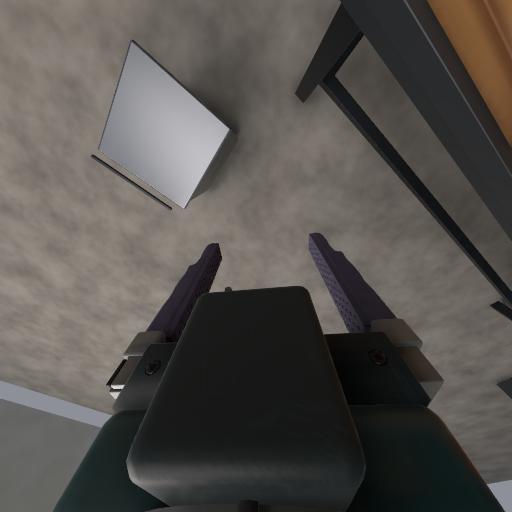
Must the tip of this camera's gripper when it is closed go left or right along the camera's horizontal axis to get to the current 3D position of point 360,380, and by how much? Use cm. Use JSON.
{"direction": "right", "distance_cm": 2.0}

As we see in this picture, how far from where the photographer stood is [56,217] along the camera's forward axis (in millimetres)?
1200

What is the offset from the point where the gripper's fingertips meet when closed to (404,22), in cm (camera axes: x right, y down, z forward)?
(18.6, -29.5, 6.9)

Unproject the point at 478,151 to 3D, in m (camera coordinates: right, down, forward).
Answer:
(0.381, -0.179, 0.312)

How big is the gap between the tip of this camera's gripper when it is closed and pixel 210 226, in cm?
108.9

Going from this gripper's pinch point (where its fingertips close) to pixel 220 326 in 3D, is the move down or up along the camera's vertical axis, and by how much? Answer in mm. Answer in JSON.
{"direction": "down", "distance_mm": 24}

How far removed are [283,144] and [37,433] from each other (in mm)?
4511

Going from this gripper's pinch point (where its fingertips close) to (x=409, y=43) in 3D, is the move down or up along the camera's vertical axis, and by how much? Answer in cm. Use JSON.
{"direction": "up", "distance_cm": 28.6}

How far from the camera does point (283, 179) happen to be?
3.438 feet

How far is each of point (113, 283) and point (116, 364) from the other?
1.167 meters

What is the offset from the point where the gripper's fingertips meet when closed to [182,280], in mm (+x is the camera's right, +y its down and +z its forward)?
(-55, 25, -50)

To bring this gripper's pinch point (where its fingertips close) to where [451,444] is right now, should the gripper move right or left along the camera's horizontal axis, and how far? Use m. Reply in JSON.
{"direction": "right", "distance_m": 0.031}

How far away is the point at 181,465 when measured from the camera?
0.075 ft

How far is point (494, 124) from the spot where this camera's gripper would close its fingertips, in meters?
0.410

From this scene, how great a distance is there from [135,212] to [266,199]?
0.839m

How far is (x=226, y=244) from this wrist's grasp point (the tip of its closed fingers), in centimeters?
111.0

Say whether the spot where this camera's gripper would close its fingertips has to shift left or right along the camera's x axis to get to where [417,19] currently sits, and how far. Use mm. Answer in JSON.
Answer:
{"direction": "right", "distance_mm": 193}

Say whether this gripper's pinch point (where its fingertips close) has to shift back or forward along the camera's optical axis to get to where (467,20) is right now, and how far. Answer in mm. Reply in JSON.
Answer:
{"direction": "forward", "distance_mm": 38}

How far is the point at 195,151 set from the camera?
66.3cm

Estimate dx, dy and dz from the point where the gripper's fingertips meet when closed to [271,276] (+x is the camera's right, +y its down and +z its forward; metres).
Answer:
(0.109, 0.163, 1.204)
